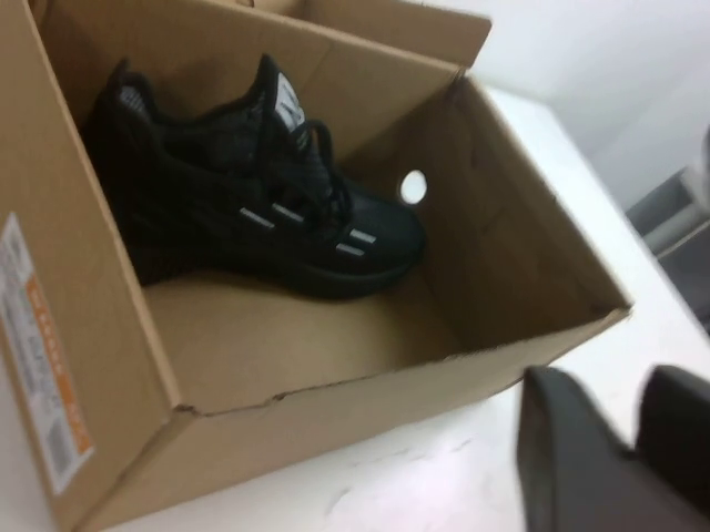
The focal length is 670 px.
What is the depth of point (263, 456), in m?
0.298
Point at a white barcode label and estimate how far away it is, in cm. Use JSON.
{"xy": [26, 316], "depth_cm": 27.6}
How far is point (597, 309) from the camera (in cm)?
42.9
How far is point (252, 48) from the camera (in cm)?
37.3
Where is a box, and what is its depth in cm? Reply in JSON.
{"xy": [171, 392], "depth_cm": 20.0}
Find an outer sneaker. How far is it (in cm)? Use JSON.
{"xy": [233, 188], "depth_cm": 34.7}
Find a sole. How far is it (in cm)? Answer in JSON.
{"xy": [153, 265], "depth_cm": 36.3}
